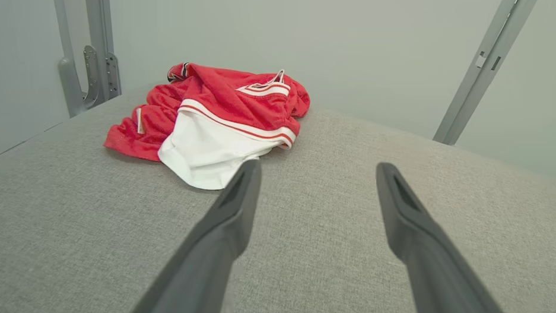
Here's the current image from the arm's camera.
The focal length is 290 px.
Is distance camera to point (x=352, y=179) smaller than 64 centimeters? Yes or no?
yes

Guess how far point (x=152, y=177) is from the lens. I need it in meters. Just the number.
0.287

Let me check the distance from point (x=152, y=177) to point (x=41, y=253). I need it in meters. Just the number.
0.099

